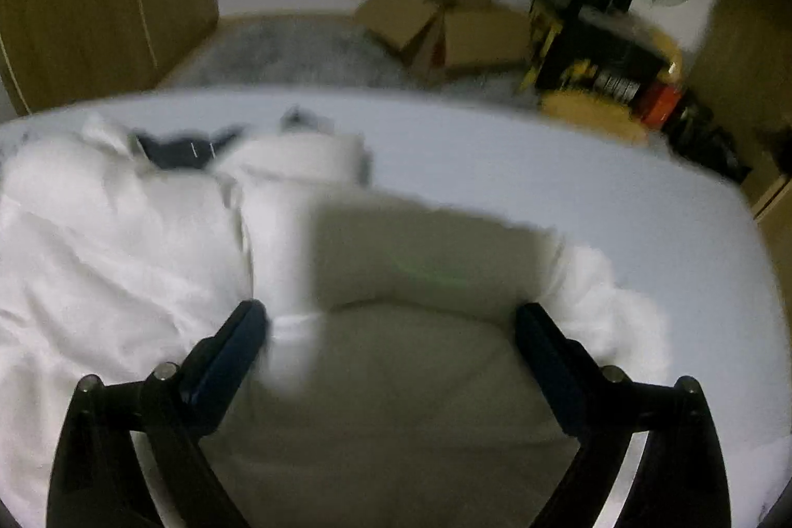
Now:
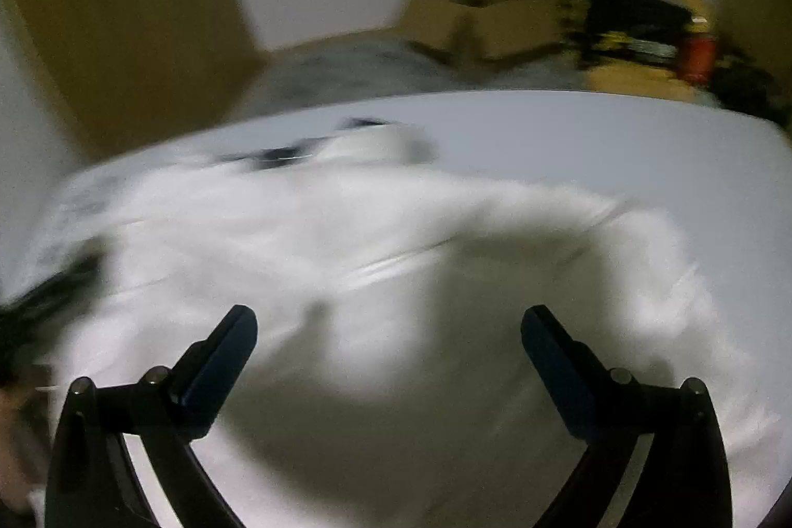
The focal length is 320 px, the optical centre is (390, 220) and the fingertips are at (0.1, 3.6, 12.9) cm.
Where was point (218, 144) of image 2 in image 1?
[142, 119]
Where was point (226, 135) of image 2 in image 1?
[156, 106]
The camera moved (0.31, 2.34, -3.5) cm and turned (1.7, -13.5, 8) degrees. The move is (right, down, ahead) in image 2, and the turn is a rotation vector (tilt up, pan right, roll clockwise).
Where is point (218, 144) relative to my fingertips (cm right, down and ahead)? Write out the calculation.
Same point in image 1: (142, 119)
Lens distortion: too large to triangulate
Depth ≈ 27.1 cm
Right of the camera ≈ -16.6 cm
Down from the camera ≈ -7.3 cm
From the fingertips = (right, down, depth) − fingertips = (-16.6, -7.3, 27.1) − (0.1, 3.6, 12.9) = (-16.7, -10.9, 14.2) cm
Between the fingers? no
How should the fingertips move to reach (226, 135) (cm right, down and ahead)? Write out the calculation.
Same point in image 1: (156, 106)
Lens distortion: too large to triangulate
Depth ≈ 28.2 cm
Right of the camera ≈ -16.4 cm
Down from the camera ≈ -8.5 cm
From the fingertips = (right, down, depth) − fingertips = (-16.4, -8.5, 28.2) − (0.1, 3.6, 12.9) = (-16.5, -12.1, 15.3) cm
Between the fingers? no
